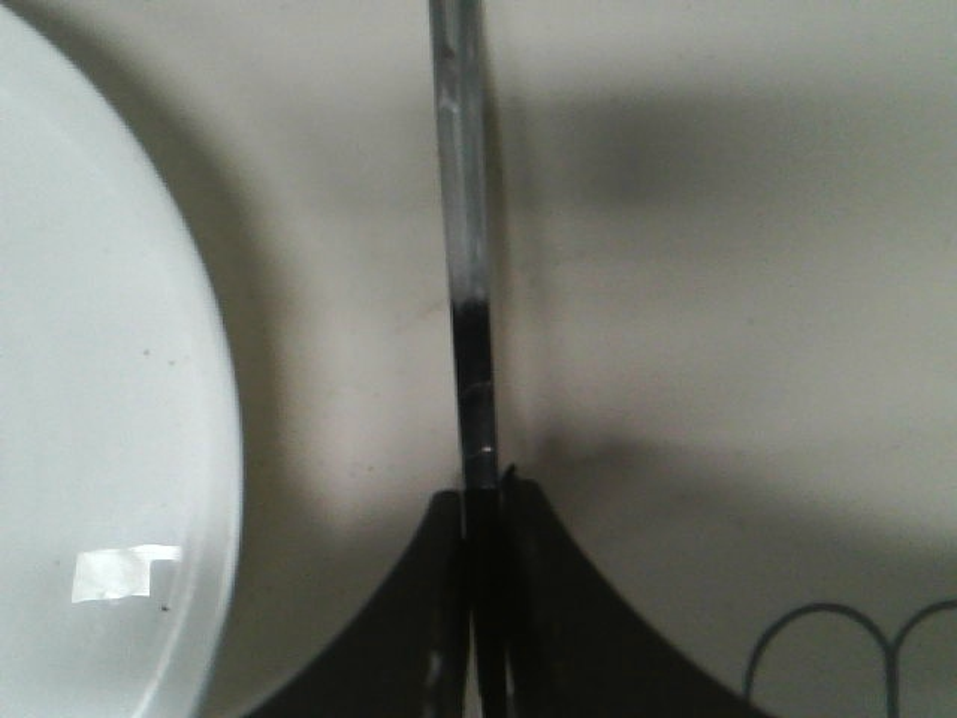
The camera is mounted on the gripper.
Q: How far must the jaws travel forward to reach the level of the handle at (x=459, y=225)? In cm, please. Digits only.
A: 3.2
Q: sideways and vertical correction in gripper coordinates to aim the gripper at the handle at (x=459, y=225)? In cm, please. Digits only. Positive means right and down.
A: -0.6, -4.4
